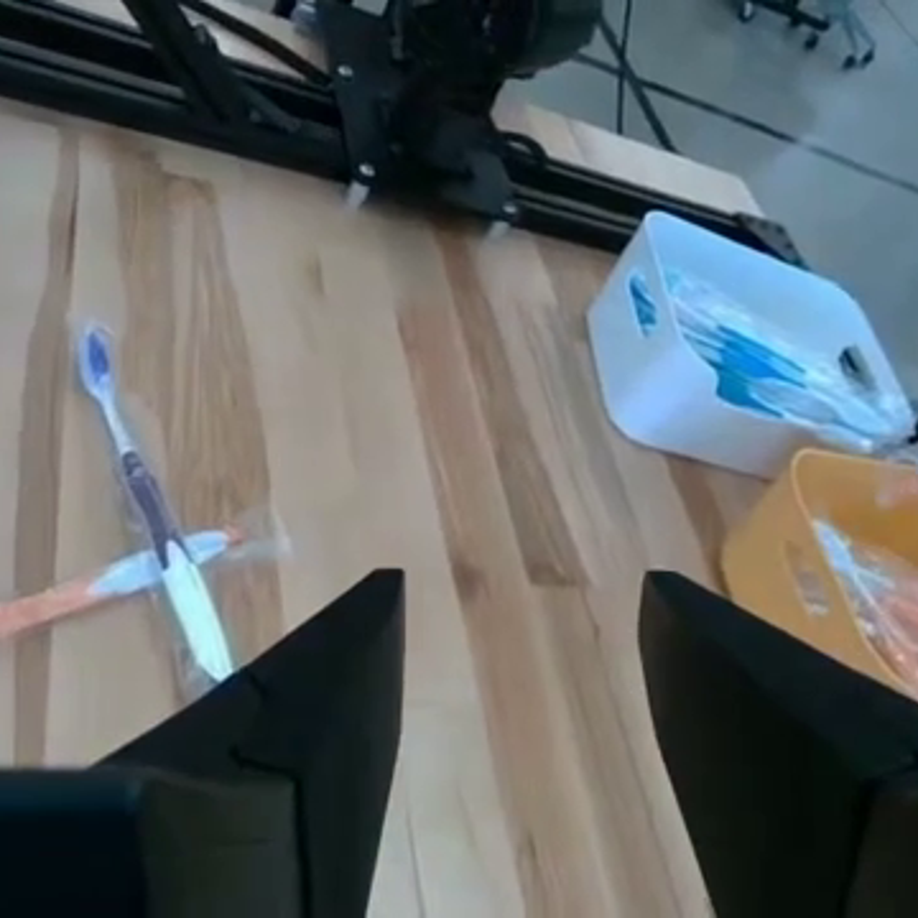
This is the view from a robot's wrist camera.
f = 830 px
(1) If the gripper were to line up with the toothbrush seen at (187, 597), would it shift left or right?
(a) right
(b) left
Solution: b
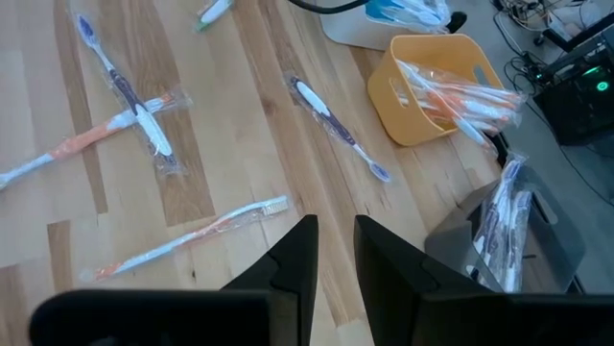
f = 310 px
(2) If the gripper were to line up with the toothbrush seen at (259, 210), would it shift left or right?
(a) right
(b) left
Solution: b
